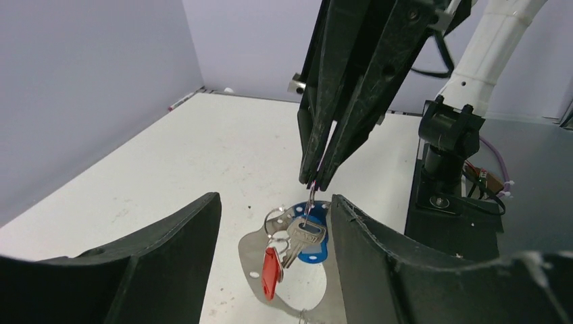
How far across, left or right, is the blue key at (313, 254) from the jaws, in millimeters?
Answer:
right 23 mm
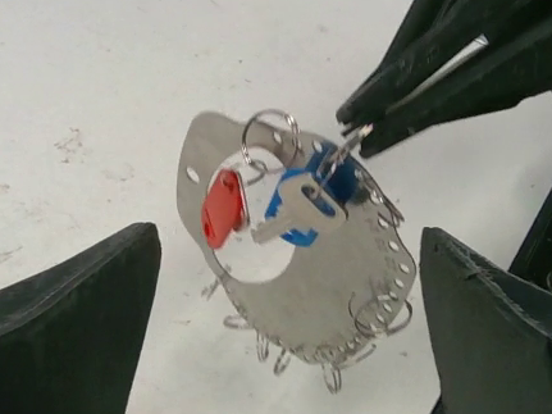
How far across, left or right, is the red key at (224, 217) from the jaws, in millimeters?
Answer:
left 24 mm
